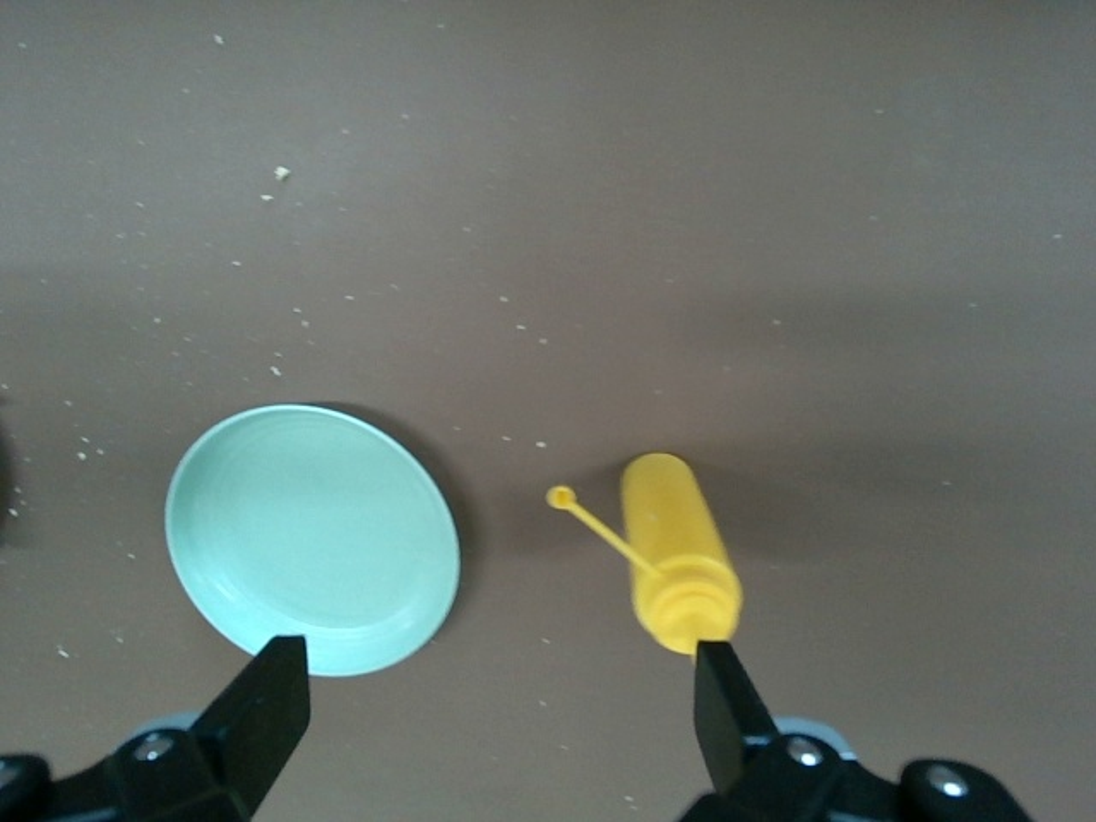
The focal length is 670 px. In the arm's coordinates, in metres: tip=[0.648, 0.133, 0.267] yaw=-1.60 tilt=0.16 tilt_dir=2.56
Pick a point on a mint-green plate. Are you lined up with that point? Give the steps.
Mint-green plate: at (310, 530)
Where the gripper would land: (566, 402)
Offset right in the picture ≈ -0.176 m
Offset up in the picture ≈ -0.091 m
Picture right, in the arm's axes = (cos(yaw), sin(yaw)) = (cos(-1.60), sin(-1.60)) = (-0.029, -1.000)
Picture up, in the arm's axes = (-sin(yaw), cos(yaw)) = (1.000, -0.029)
Move = offset right × picture right + offset up × picture up = -0.176 × (-0.029, -1.000) + (-0.091) × (1.000, -0.029) = (-0.086, 0.179) m
New position = tip + move = (0.648, 0.133) + (-0.086, 0.179) = (0.562, 0.312) m
Length of the move = √((-0.086)² + 0.179²) = 0.199 m
Lined up (within 0.02 m)? 0.199 ≥ 0.02, so no
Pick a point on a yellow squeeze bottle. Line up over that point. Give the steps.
Yellow squeeze bottle: at (687, 589)
Where the gripper would land: (566, 402)
Offset right in the picture ≈ 0.061 m
Offset up in the picture ≈ -0.050 m
Picture right, in the arm's axes = (cos(yaw), sin(yaw)) = (cos(-1.60), sin(-1.60)) = (-0.029, -1.000)
Picture up, in the arm's axes = (-sin(yaw), cos(yaw)) = (1.000, -0.029)
Move = offset right × picture right + offset up × picture up = 0.061 × (-0.029, -1.000) + (-0.050) × (1.000, -0.029) = (-0.052, -0.060) m
New position = tip + move = (0.648, 0.133) + (-0.052, -0.060) = (0.596, 0.073) m
Length of the move = √((-0.052)² + (-0.060)²) = 0.079 m
Lined up already (within 0.02 m)? 0.079 ≥ 0.02, so no
